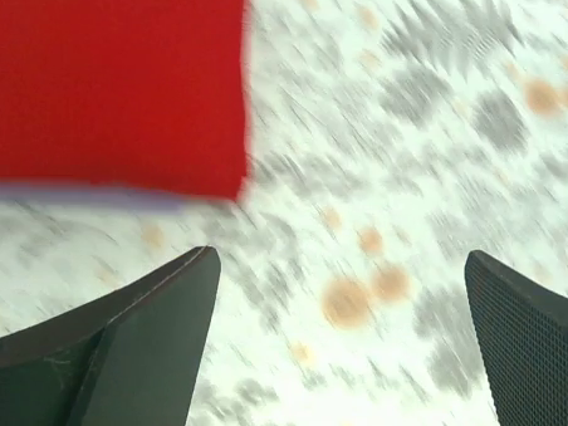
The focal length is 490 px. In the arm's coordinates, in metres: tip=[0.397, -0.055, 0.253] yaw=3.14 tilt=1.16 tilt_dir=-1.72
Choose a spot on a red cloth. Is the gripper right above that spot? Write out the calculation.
Red cloth: pixel (96, 68)
Going straight down, the gripper lands at: (242, 302)
Error right in the picture ≈ -0.116 m
Error up in the picture ≈ 0.158 m
Picture right, in the arm's axes = (cos(yaw), sin(yaw)) = (cos(3.14), sin(3.14)) = (-1.000, 0.002)
Picture up, in the arm's axes = (-sin(yaw), cos(yaw)) = (-0.002, -1.000)
Move = error right × picture right + error up × picture up = -0.116 × (-1.000, 0.002) + 0.158 × (-0.002, -1.000) = (0.116, -0.158) m
New position = tip + move = (0.397, -0.055) + (0.116, -0.158) = (0.513, -0.213) m
Distance to move = √(0.116² + (-0.158)²) = 0.196 m
Lined up (within 0.02 m)? 0.196 ≥ 0.02, so no
